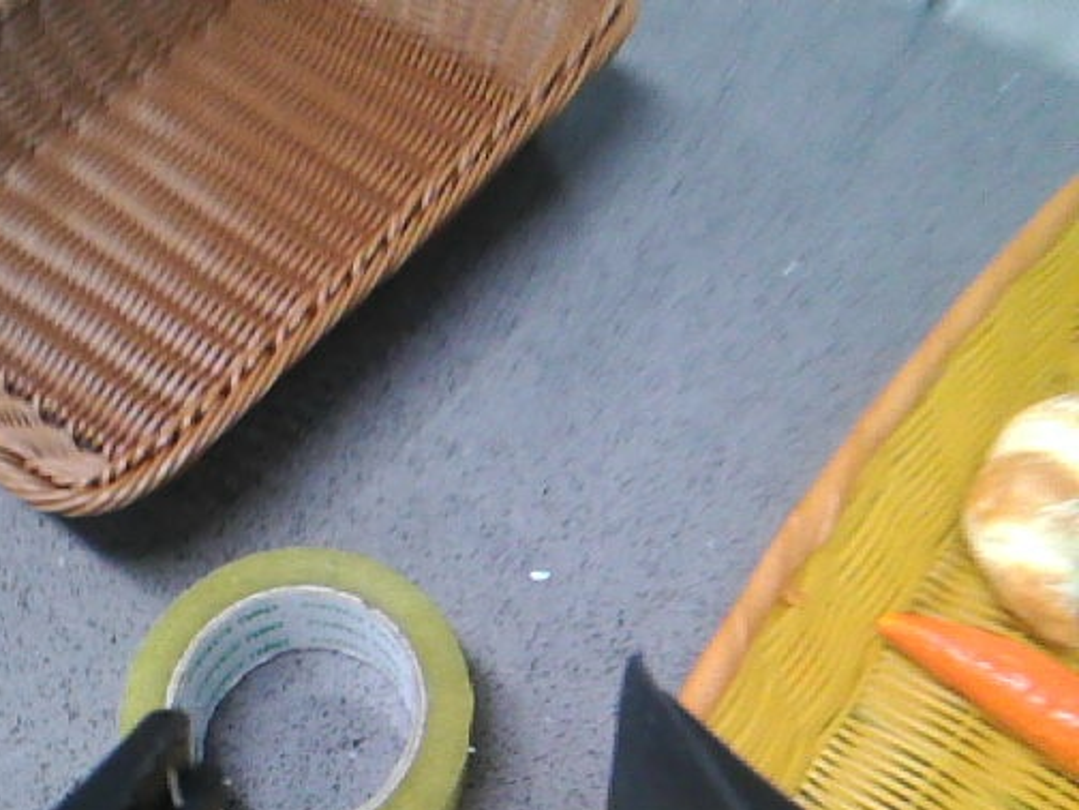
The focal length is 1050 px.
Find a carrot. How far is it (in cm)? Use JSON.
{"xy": [992, 671], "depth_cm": 34.0}
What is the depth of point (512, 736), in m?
0.370
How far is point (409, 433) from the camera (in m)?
0.435
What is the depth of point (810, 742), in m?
0.345
